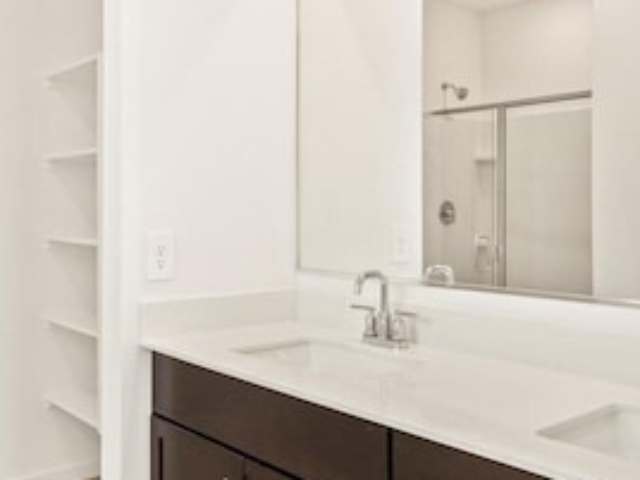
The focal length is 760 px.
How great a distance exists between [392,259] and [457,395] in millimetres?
686

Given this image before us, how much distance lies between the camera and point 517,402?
145cm

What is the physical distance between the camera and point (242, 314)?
223 centimetres

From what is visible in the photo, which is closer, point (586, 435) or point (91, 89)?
point (586, 435)

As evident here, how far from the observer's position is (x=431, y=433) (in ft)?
4.16

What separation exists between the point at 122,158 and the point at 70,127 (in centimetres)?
140

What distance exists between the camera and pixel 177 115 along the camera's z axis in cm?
209

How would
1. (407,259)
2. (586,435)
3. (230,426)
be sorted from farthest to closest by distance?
1. (407,259)
2. (230,426)
3. (586,435)

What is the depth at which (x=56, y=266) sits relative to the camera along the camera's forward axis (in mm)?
3319

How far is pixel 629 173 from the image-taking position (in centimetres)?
162

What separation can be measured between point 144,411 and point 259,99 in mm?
954

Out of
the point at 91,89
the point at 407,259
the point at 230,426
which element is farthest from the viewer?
the point at 91,89

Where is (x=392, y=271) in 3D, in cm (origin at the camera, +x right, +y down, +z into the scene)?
(20, 8, 213)

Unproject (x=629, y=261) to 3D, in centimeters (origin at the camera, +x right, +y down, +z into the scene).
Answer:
(66, 4, 163)

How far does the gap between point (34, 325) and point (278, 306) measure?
145 centimetres

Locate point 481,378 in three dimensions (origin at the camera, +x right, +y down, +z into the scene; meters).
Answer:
(0.34, 0.29, 1.64)

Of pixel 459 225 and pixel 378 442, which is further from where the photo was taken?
pixel 459 225

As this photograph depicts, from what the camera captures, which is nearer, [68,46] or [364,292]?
[364,292]

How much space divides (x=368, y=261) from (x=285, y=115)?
0.54 m

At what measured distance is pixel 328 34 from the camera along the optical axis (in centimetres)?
228

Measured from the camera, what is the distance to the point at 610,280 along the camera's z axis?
1.66 m

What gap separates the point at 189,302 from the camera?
211 centimetres

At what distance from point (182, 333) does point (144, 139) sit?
536 mm
